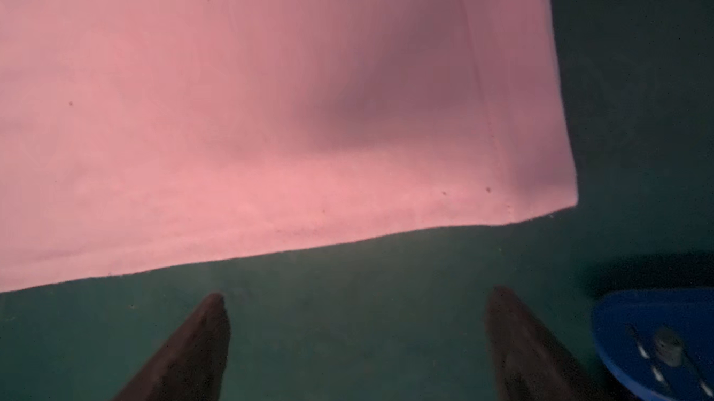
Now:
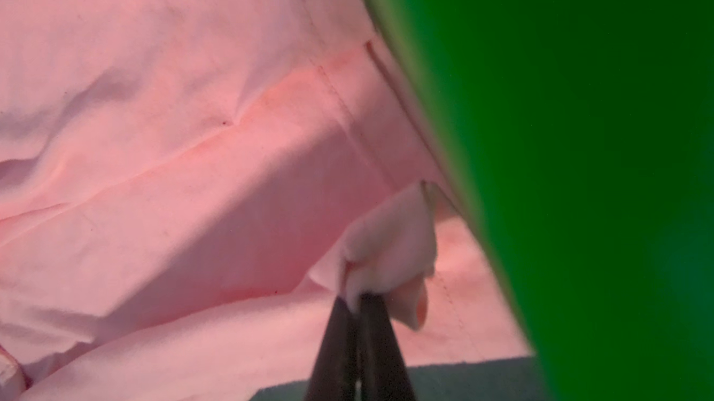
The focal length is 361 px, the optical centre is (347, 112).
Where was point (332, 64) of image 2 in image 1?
moved
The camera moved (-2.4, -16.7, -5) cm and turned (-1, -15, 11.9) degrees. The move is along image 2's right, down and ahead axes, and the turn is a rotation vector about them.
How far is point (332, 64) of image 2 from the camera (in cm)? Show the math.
Match in image 1: it moved, so can't triangulate
Depth ≈ 12.0 cm
